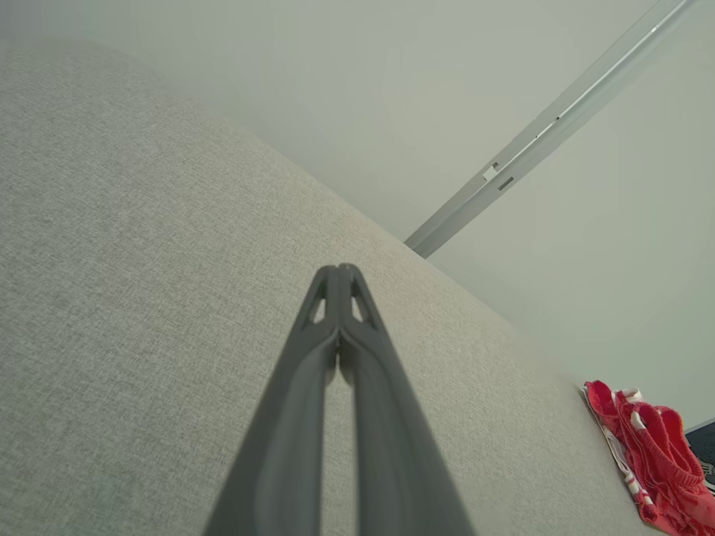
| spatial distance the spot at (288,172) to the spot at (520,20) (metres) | 0.472 |
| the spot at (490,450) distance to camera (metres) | 0.319 |
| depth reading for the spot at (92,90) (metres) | 0.286 |
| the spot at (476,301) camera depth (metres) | 0.545 |
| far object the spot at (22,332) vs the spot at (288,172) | spot at (288,172) |
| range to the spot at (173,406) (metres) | 0.176 |
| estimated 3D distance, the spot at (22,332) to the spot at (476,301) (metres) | 0.511 |
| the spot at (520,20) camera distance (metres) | 0.583 |
